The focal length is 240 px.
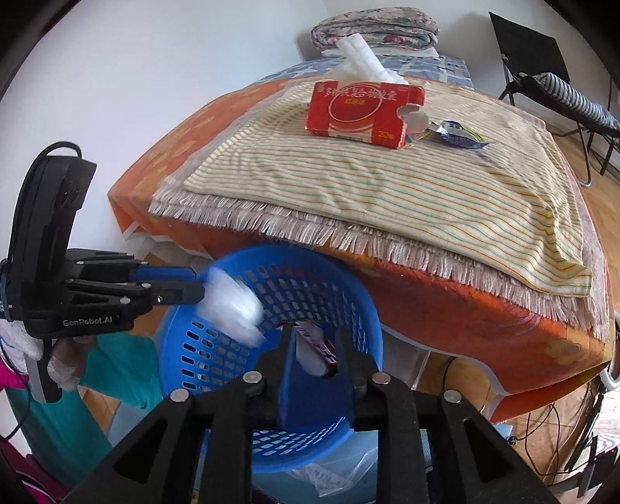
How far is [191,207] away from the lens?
0.919 ft

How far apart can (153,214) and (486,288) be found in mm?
452

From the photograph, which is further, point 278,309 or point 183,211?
point 278,309

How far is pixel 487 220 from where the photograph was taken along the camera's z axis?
0.170m

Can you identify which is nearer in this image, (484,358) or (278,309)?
(484,358)

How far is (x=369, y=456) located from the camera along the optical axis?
0.303 metres

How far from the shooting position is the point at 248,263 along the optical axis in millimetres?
299

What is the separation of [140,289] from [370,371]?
5.45 inches

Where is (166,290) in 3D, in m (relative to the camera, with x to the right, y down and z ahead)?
(-0.101, 0.014, 0.143)

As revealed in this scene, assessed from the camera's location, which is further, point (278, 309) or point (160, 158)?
point (160, 158)

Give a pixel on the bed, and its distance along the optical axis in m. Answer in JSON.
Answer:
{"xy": [446, 271], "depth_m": 0.162}

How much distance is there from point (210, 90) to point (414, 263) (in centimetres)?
110.6

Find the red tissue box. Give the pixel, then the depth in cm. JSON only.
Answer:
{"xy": [360, 113], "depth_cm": 23.6}

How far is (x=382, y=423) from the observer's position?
6.2cm

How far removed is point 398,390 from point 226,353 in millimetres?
341

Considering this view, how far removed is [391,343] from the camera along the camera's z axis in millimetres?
424

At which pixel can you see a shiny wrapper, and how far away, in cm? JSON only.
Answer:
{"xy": [459, 134], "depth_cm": 20.8}

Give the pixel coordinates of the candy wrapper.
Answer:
[316,345]

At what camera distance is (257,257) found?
0.963 feet

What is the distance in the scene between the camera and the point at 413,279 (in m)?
0.171

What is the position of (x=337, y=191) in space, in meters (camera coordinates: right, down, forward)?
(0.024, -0.076, 0.221)
